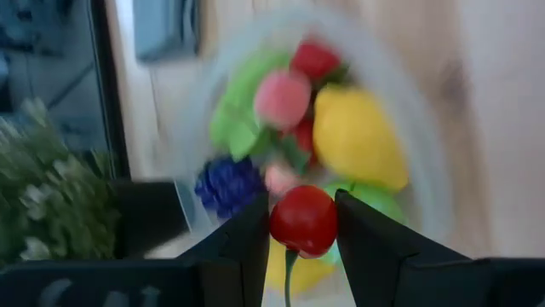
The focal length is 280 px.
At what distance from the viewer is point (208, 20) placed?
0.852ft

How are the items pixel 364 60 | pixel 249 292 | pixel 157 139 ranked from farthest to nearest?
1. pixel 157 139
2. pixel 364 60
3. pixel 249 292

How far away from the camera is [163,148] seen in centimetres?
33.3

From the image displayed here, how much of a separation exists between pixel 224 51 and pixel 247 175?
0.402ft

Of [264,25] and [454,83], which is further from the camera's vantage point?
[264,25]

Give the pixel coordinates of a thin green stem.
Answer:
[287,277]

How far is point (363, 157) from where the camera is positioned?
0.134 metres

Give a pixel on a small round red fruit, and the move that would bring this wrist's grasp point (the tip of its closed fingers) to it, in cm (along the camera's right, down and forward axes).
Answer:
[304,221], offset (0.0, 0.3, -1.5)

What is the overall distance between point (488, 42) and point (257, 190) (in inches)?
6.16

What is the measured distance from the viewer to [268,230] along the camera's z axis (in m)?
0.097

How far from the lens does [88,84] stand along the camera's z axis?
0.419m

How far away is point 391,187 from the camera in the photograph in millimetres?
142

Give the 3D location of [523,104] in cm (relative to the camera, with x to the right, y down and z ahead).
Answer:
(11.6, -2.4, 12.7)

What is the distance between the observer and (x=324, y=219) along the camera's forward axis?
9.5 cm

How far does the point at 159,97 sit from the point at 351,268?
1.013ft

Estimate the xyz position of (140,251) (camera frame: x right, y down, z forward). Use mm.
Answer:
(-119, 85, 242)

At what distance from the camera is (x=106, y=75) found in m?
0.395

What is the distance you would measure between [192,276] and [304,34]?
194 mm

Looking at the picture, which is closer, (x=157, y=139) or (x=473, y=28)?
(x=473, y=28)
